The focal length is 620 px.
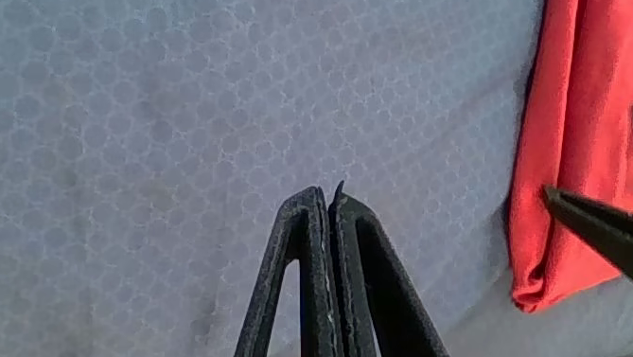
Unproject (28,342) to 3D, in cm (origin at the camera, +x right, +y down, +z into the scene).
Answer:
(-8.6, 4.8, 17.3)

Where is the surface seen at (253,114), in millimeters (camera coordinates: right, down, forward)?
(-21, -20, 198)

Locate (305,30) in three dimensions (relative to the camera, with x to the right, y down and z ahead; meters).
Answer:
(-0.004, -0.048, 0.206)

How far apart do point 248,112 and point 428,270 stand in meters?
0.122

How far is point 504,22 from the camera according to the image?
26.8 centimetres

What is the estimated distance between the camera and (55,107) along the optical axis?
0.521 feet

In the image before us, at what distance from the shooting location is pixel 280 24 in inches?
7.84

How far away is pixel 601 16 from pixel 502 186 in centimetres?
8.2

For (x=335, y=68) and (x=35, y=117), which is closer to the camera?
(x=35, y=117)

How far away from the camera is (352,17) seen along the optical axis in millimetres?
217

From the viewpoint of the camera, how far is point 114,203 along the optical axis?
176mm

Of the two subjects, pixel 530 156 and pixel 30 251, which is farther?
pixel 530 156

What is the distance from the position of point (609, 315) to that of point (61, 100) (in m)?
0.395

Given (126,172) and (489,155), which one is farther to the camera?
(489,155)

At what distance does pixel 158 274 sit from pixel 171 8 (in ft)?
0.265

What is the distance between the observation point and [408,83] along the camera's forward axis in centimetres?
24.1

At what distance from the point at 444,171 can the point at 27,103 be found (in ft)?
0.558

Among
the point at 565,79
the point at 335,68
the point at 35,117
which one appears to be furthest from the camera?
the point at 565,79

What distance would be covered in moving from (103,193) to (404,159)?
0.402 feet

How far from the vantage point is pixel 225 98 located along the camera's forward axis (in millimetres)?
191

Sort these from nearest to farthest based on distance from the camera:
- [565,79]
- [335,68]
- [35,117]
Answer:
[35,117] < [335,68] < [565,79]

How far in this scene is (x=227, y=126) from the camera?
0.193 meters

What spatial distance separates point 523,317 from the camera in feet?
1.175
